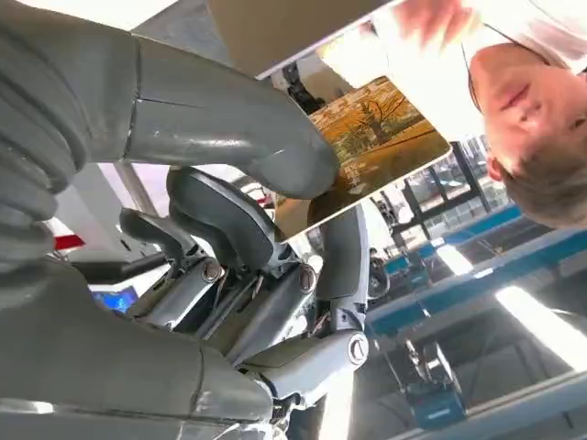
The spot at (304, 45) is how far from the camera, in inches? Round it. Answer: 9 inches
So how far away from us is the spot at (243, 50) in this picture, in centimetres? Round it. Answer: 24 centimetres
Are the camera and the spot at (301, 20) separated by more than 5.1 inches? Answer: Yes
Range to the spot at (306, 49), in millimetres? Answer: 227 millimetres
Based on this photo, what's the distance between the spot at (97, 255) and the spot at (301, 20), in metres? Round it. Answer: 1.29 metres
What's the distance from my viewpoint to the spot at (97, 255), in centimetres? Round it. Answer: 133 centimetres
